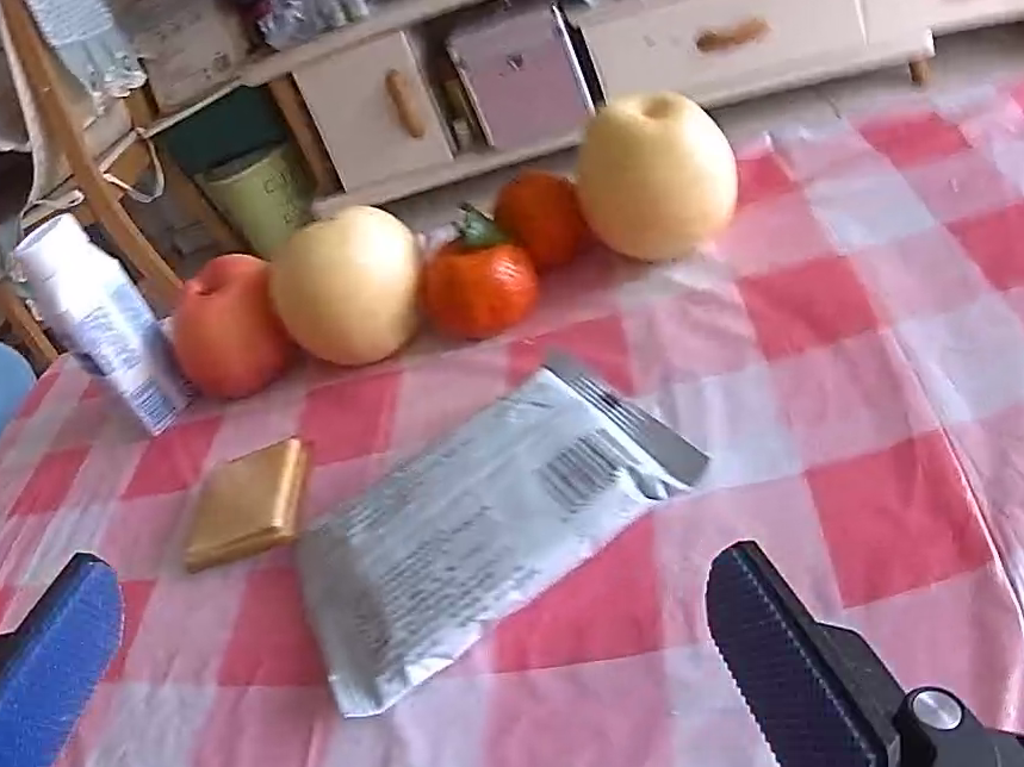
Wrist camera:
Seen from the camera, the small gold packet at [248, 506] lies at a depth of thirty-one centimetres.
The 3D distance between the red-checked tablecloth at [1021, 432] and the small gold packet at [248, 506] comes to thirty-one centimetres.
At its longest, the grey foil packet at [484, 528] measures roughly fourteen centimetres.
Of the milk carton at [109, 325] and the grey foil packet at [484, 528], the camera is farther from the milk carton.
